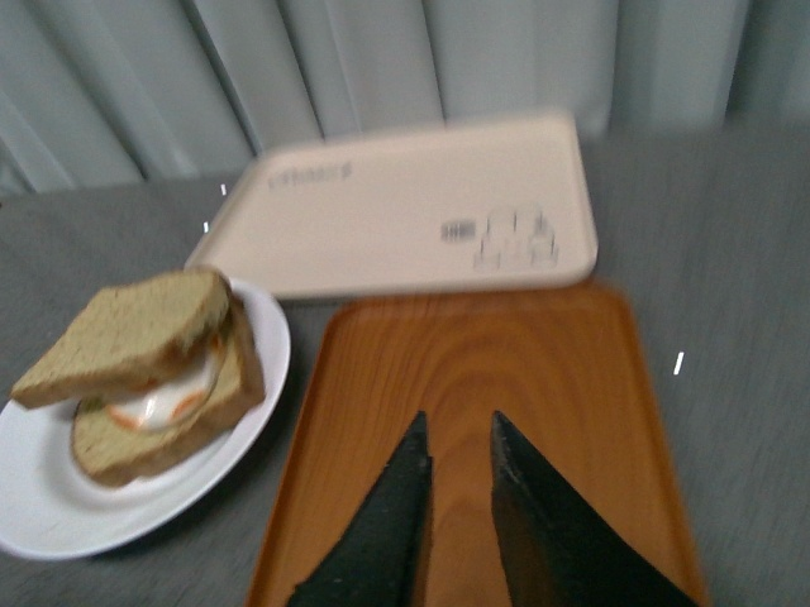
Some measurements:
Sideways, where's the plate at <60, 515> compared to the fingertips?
Left by 21.2 cm
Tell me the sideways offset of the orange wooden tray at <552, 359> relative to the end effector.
Right by 8.7 cm
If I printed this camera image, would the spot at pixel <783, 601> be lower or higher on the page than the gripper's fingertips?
Lower
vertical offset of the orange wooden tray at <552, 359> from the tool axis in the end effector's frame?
Down by 12.4 cm
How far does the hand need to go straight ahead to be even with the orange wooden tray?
Roughly 19.3 cm
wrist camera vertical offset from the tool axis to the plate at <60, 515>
Down by 18.3 cm
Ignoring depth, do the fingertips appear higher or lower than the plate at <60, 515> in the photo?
Higher
